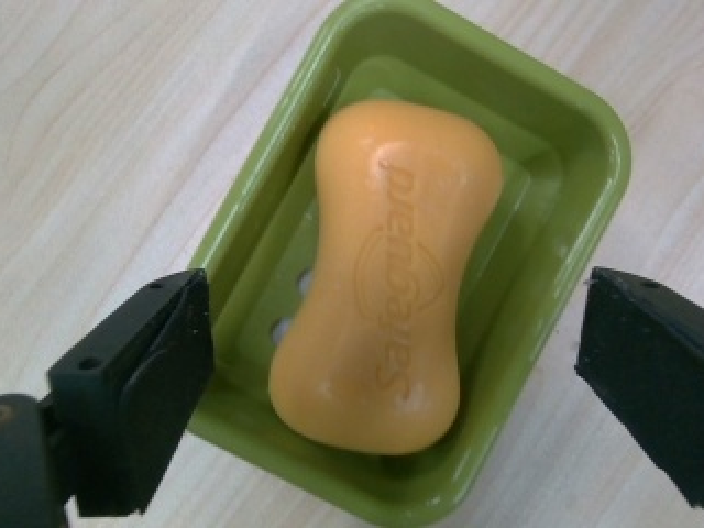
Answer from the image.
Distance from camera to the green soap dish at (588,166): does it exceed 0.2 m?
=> No.
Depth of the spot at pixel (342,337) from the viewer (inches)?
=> 4.7 in.
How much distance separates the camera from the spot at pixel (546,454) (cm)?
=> 16.2 cm.
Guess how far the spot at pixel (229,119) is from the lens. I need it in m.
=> 0.157 m.
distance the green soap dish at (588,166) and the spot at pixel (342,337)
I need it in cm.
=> 8.6 cm.
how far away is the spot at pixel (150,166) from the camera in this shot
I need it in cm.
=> 15.5 cm.
